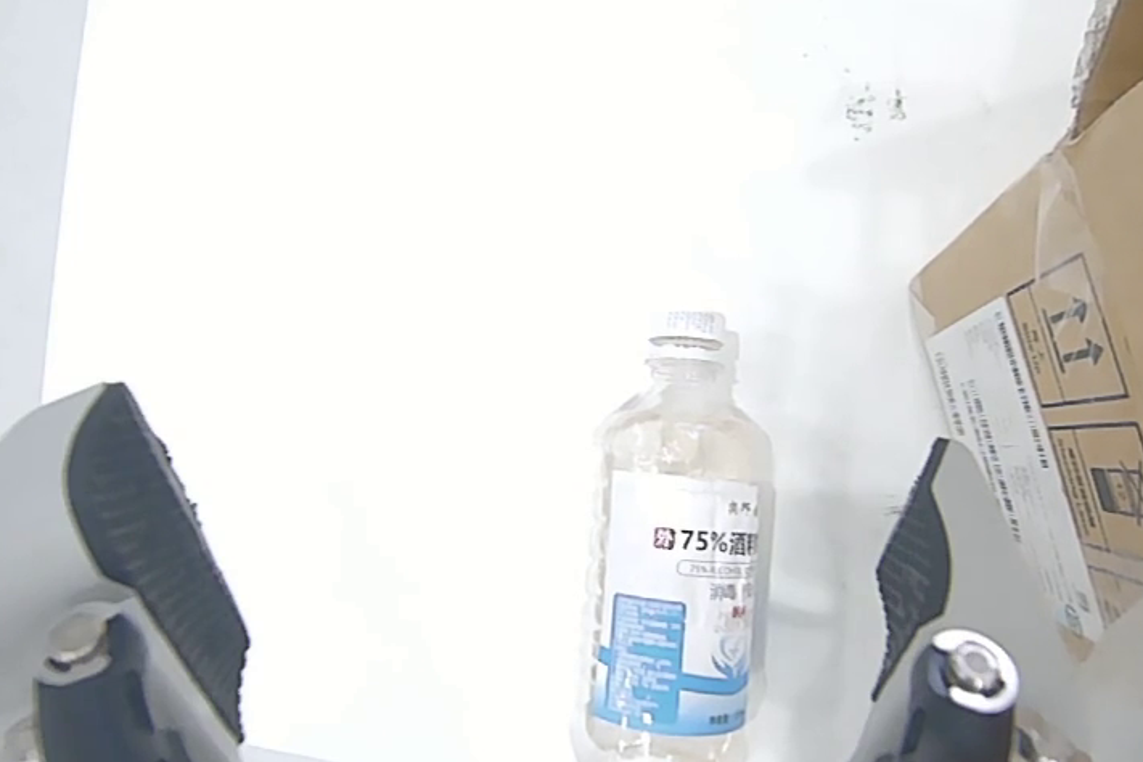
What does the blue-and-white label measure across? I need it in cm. 5.5 centimeters.
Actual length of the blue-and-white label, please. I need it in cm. 8.9 centimeters.
